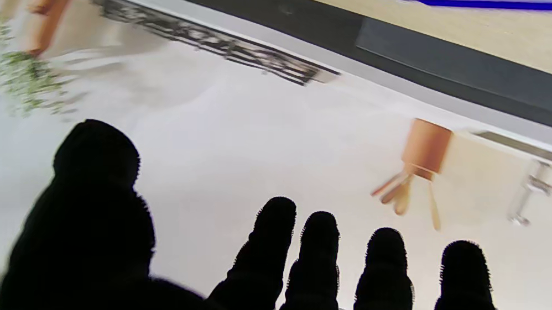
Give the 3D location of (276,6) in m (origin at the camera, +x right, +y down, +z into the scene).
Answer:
(0.001, -0.245, 0.499)

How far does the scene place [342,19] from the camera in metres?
0.478

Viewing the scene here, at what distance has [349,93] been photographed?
0.489 m

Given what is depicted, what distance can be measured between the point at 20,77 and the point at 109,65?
201 mm

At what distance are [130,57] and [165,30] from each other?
0.079 meters

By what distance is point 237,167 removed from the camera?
500 mm

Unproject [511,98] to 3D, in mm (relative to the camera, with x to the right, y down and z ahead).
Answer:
(335, -81, 427)

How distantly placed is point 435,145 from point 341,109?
155 mm

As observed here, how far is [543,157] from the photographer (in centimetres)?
42.9

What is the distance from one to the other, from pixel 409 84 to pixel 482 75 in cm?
9.5

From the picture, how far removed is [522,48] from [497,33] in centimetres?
3.8

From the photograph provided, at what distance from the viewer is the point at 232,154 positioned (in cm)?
50.2

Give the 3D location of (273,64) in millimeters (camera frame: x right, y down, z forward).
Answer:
(-4, -148, 497)

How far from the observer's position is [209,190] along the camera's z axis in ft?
1.674

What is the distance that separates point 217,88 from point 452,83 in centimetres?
36.8

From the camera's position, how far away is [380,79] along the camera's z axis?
0.480 meters

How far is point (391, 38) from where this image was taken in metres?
0.456

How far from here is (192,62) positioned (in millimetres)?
516
